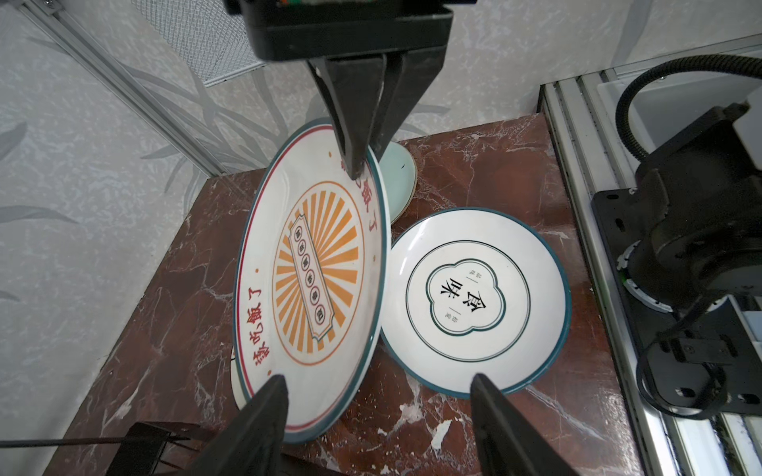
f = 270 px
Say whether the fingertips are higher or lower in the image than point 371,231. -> Lower
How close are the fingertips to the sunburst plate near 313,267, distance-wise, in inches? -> 4.5 in
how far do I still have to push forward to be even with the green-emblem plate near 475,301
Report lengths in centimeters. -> 17.4 cm
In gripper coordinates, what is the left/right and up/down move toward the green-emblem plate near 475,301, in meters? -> Right 0.107 m; down 0.107 m
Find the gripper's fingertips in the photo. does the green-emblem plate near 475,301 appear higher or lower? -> Higher
